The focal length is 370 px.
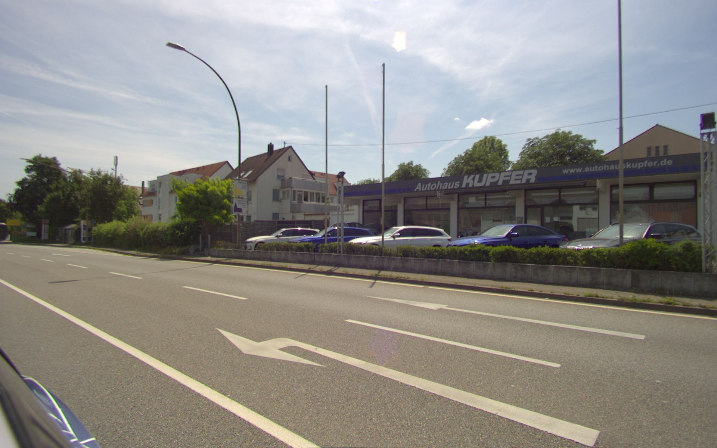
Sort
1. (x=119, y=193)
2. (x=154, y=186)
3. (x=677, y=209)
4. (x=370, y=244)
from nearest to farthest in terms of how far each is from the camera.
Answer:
(x=370, y=244) → (x=677, y=209) → (x=119, y=193) → (x=154, y=186)

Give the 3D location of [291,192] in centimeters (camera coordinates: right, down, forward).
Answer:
(-721, -353, 4402)

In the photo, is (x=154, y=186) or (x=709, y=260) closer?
(x=709, y=260)

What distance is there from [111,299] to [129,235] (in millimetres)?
25013

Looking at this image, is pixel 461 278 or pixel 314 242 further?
pixel 314 242

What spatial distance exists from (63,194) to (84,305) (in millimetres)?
60903

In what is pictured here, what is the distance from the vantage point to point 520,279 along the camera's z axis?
9.44 metres

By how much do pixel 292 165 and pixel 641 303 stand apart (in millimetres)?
43036

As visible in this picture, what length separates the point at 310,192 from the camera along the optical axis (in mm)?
45965

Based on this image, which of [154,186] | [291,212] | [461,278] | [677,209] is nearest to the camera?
[461,278]

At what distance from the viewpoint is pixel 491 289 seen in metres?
8.52

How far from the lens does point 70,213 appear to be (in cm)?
5494

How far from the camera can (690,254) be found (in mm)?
7328

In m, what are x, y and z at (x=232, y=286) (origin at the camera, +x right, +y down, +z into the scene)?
(-3.28, 1.69, 10.11)

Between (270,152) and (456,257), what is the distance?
135 feet

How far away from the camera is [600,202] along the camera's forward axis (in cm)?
2198

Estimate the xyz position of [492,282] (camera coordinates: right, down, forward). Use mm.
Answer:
(3532, 1462, 9449)

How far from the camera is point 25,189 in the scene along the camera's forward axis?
63.1 metres

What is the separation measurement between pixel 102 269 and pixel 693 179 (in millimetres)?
25761

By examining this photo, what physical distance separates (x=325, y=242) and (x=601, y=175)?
42.2 ft

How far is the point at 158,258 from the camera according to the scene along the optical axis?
68.5ft

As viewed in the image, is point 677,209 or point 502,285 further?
point 677,209

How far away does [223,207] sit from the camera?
22.1 metres
